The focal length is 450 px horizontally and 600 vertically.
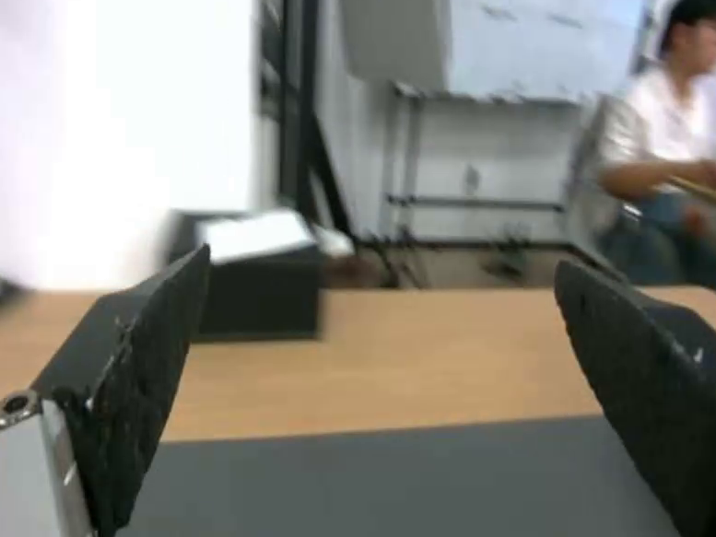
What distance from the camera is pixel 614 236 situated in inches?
77.20

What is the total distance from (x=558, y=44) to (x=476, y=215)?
0.977m

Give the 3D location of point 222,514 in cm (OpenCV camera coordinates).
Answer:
(-11.2, 15.3, 36.7)

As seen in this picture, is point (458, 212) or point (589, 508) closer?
point (589, 508)

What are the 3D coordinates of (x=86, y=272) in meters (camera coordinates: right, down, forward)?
(-0.382, 0.004, 0.619)

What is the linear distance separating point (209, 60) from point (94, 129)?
16.4 centimetres

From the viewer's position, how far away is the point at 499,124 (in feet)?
10.258

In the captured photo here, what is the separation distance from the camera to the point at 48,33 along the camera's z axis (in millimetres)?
533

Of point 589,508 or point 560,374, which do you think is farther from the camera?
point 560,374

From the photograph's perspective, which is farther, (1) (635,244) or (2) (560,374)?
(1) (635,244)

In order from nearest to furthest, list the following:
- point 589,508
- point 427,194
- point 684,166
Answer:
point 589,508 → point 684,166 → point 427,194

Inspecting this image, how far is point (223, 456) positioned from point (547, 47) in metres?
3.092

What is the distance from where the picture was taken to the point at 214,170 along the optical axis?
24.40 inches

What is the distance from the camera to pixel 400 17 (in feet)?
5.295

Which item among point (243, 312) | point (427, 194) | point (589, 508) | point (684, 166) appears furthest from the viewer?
point (427, 194)

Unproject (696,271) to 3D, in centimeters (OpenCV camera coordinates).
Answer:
(127.0, 0.8, 170.7)

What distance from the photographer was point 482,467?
43.1cm

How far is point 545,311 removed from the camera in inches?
27.55

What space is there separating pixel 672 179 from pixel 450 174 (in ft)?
5.116

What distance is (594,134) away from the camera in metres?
2.080

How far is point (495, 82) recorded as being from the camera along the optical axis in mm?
2923

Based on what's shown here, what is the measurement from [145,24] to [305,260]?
0.299m

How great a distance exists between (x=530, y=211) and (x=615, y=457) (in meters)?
3.098
